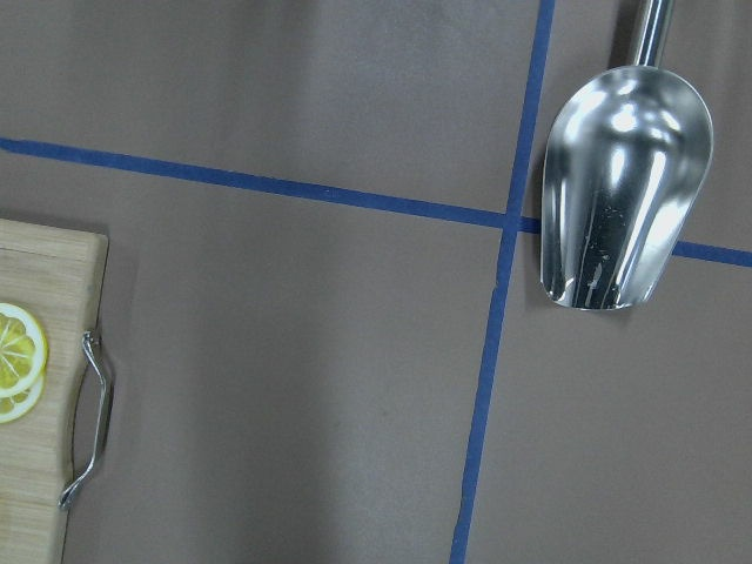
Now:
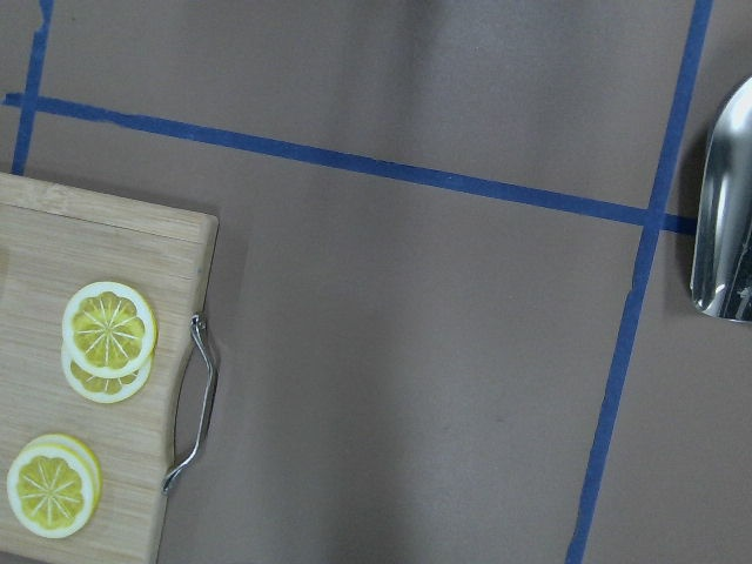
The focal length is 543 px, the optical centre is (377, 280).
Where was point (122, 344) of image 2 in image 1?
[13, 364]
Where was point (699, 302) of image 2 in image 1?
[551, 294]
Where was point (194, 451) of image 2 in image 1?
[91, 465]
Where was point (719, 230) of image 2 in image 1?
[564, 229]
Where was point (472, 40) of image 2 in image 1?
[342, 65]
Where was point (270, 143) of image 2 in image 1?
[156, 164]
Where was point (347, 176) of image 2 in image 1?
[231, 193]
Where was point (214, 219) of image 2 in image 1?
[103, 237]
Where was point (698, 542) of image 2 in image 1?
[570, 513]
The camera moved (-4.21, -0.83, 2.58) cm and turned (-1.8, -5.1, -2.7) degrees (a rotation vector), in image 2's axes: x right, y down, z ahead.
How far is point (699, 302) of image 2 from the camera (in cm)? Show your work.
Match in image 1: (551, 294)
Lens distortion: small
Without the rotation = (551, 294) rotated by (1.8, 5.1, 2.7) degrees = (605, 287)
Parallax in x = 605 - 699 = -94 px
Pixels from centre = 605 - 377 = 228 px
Depth = (focal length * move right - pixels from centre * move ahead) / parallax = (543 * (-4.21) - 228 * 2.58) / (-94) = (-2286.03 - 588.24) / (-94) = -2874.27 / (-94) = 30.6 cm
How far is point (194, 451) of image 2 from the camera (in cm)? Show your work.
Match in image 1: (91, 465)
Lens distortion: small
Without the rotation = (91, 465) rotated by (1.8, 5.1, 2.7) degrees = (145, 427)
Parallax in x = 145 - 194 = -49 px
Pixels from centre = 145 - 377 = -232 px
Depth = (focal length * move right - pixels from centre * move ahead) / parallax = (543 * (-4.21) - (-232) * 2.58) / (-49) = (-2286.03 - (-598.56)) / (-49) = -1687.47 / (-49) = 34.4 cm
